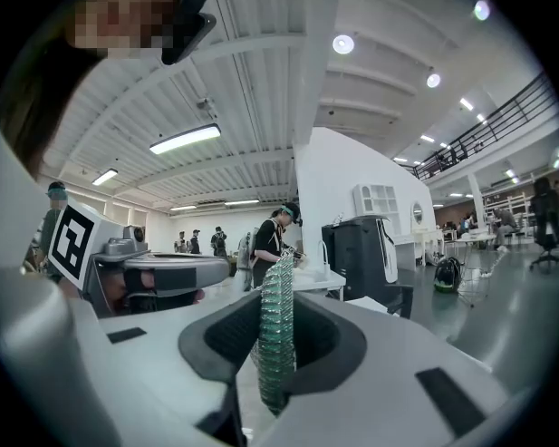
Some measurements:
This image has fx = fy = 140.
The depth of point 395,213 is 8.1 feet.
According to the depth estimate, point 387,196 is 8.4 feet from the camera.
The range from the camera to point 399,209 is 8.4 feet.
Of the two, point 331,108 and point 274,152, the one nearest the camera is point 274,152.
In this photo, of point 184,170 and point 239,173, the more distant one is point 239,173.
